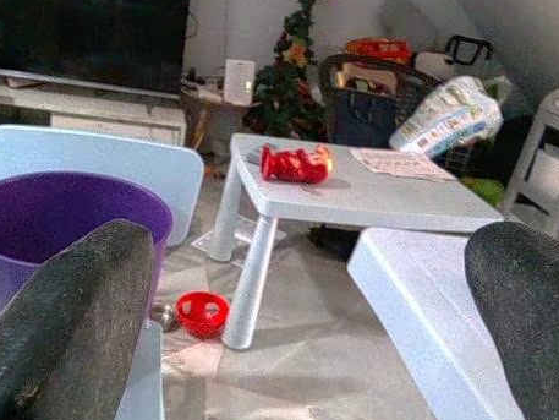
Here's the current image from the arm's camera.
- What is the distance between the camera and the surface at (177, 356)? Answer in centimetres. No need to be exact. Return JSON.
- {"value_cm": 124}
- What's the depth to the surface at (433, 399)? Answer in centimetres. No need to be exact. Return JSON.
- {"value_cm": 31}
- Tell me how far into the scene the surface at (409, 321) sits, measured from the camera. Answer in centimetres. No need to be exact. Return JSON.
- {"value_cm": 36}
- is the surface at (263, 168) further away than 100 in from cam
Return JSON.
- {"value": false}
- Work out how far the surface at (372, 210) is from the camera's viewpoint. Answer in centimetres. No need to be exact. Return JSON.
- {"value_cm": 120}
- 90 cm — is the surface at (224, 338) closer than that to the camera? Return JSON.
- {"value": false}
